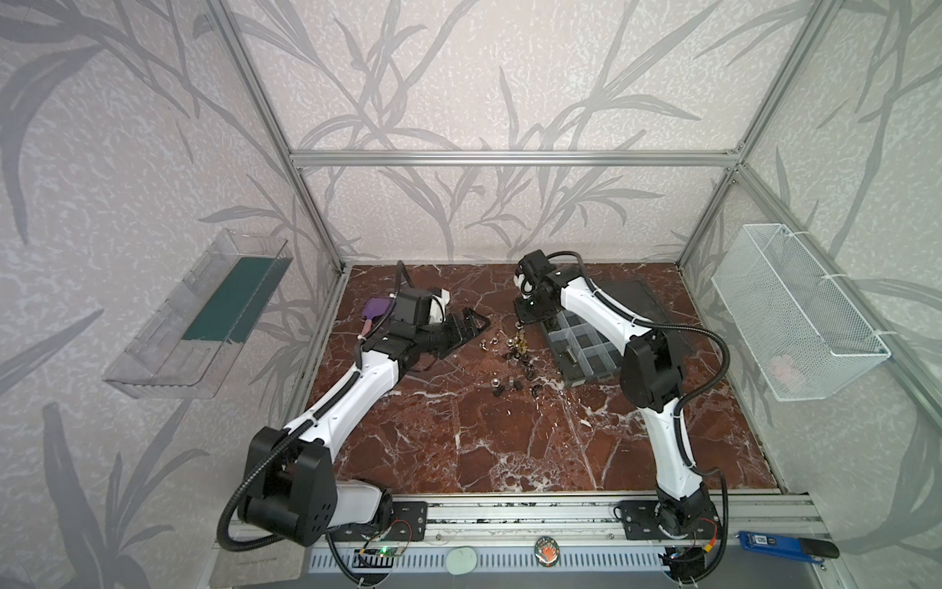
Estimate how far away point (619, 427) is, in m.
0.88
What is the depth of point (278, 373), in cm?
94.6
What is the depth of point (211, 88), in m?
0.73
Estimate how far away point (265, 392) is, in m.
0.90
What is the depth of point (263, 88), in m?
0.84
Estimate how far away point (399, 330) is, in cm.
65.4
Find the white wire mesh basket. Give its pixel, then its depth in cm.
(804, 349), 77.6 cm
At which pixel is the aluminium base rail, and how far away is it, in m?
(430, 534), 0.744 m
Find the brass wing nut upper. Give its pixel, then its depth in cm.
(522, 345), 102.4 cm
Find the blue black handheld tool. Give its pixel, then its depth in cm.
(805, 549), 74.3 cm
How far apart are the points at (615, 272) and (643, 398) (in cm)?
70.6
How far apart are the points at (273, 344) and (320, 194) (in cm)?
44.9
